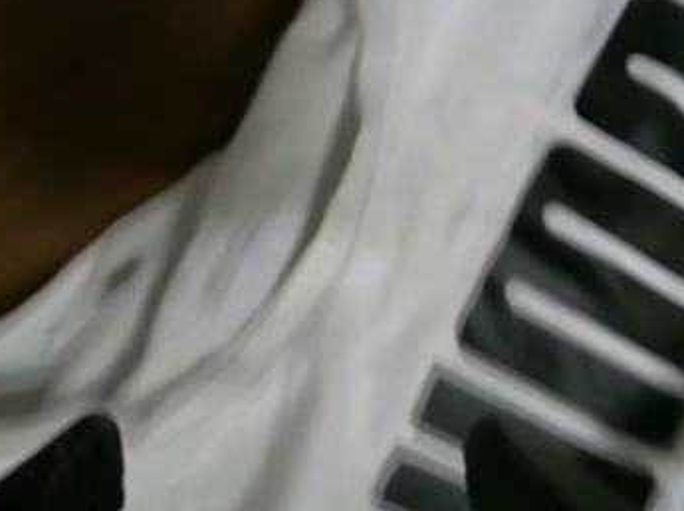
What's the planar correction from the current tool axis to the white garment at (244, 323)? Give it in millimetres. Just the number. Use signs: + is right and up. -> -15, -46
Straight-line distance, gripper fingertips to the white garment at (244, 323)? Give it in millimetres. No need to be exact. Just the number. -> 107
